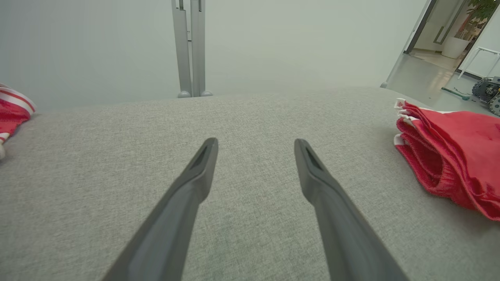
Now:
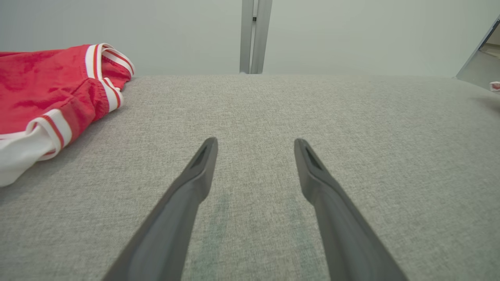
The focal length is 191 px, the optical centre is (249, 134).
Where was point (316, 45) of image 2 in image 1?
[255, 64]
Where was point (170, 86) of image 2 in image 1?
[73, 124]
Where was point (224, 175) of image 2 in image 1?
[102, 234]
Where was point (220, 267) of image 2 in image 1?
out of view
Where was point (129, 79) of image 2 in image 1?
[27, 118]
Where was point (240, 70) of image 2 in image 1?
[182, 93]
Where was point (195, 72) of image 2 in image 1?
[131, 96]
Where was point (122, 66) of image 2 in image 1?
[17, 105]
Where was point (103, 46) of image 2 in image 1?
out of view
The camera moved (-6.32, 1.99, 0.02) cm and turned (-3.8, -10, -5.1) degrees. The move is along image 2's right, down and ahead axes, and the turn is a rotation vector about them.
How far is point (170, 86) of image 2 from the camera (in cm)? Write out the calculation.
Match in image 1: (73, 124)
Lens distortion: too large to triangulate
Estimated depth ~ 25.7 cm
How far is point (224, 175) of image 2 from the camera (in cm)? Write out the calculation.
Match in image 1: (102, 234)
Lens distortion: too large to triangulate
Estimated depth ~ 14.6 cm
